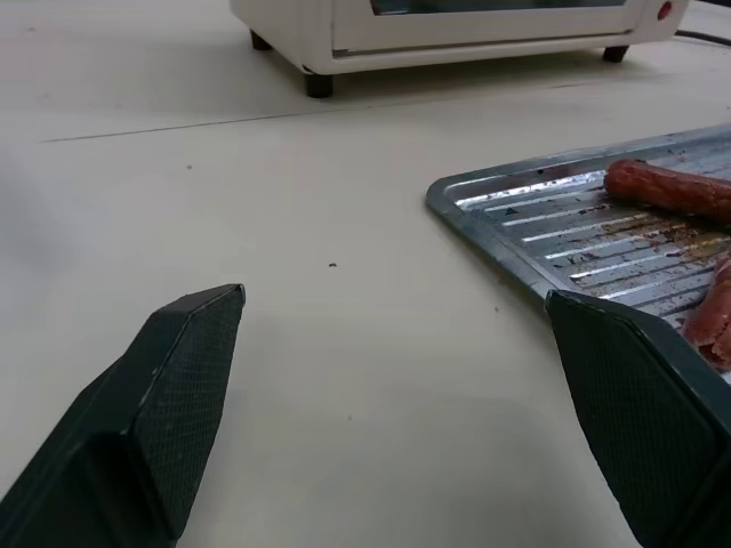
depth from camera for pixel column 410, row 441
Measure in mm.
104 mm

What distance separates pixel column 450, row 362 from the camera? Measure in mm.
122 mm

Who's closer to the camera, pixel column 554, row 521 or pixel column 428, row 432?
pixel column 554, row 521

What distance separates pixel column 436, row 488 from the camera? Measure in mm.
95 mm

